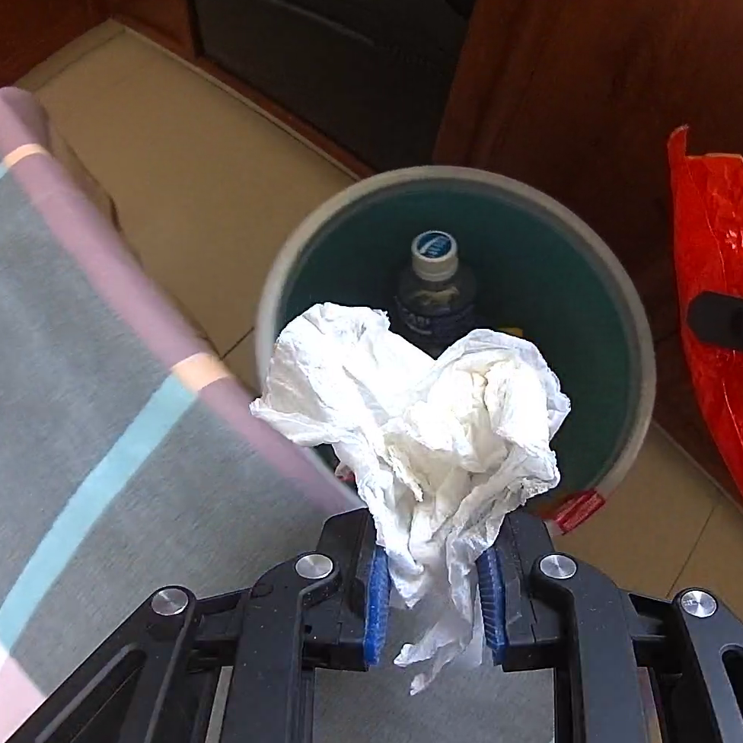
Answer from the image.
**Depth reading at the tissue? (Unit: inches)**
Depth: 4.0 in.

**Work out how far the white plastic lid is from the camera's viewpoint. (Unit: inches)**
Close to 12.1 in.

**From this photo, how wide is the white plastic lid? (Unit: inches)**
Around 1.2 in, I'd say.

**what is distance of the red plastic bag to the camera
(Unit: inches)**
Maybe 5.9 in.

